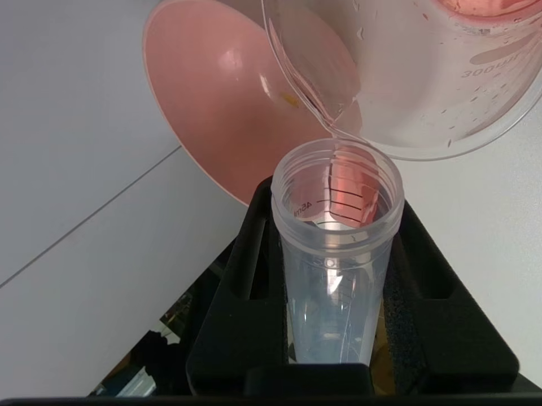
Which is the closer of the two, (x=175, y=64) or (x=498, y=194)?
(x=498, y=194)

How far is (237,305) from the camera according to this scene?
75mm

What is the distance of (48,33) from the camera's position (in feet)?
0.79

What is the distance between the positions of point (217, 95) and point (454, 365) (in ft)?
0.82

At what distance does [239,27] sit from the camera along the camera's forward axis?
0.23m

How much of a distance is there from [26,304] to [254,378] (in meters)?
0.41

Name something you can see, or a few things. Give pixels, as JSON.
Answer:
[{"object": "beaker", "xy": [448, 101]}]

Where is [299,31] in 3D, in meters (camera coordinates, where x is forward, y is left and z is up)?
(0.123, -0.010, 0.059)

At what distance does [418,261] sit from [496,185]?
0.17 meters

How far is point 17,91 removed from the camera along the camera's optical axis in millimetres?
248

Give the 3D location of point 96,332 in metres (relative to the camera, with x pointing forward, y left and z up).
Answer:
(0.546, 0.251, -0.188)

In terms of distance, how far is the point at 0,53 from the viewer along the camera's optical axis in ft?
0.74

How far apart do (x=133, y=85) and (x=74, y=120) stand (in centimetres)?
5.8

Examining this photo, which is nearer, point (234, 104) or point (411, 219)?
point (411, 219)

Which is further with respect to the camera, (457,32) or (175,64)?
(175,64)

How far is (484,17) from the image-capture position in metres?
0.16

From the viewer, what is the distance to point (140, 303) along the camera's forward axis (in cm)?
61.4

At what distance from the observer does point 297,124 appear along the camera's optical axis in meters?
0.28
